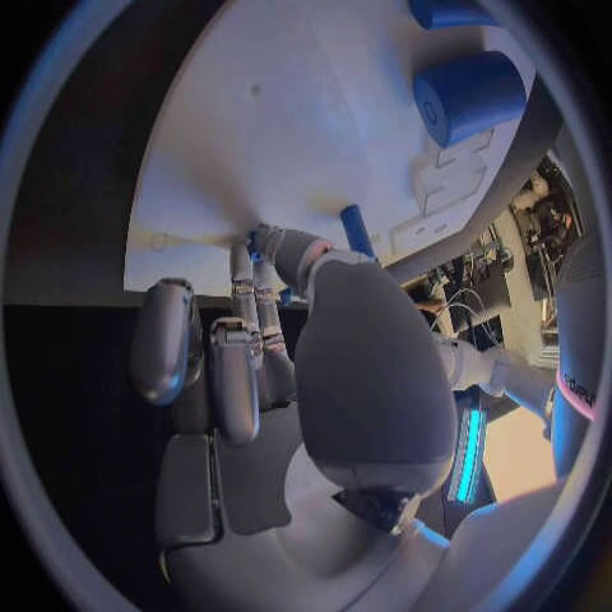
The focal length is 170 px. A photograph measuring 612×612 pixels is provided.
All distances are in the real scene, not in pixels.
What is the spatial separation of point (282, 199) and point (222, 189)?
4.1 cm

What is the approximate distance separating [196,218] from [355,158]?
0.353 ft

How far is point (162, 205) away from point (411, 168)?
17.7 cm

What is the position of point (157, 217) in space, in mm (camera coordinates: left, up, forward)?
(91, 45, 80)

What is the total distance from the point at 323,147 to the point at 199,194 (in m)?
0.075

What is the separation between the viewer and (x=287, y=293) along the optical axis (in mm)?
281

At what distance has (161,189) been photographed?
6.7 centimetres

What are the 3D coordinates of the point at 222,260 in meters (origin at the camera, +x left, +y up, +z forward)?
(0.074, 0.034, 0.149)

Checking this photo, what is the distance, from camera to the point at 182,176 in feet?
0.222

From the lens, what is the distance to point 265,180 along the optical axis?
0.298 feet

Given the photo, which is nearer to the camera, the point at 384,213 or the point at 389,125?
the point at 389,125

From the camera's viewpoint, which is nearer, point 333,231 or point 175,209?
point 175,209

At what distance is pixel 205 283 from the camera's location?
0.585ft

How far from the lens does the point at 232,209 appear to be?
4.02 inches

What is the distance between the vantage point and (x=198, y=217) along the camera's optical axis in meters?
0.096

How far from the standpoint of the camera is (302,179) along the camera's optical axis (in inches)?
3.85

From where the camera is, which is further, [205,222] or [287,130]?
[205,222]
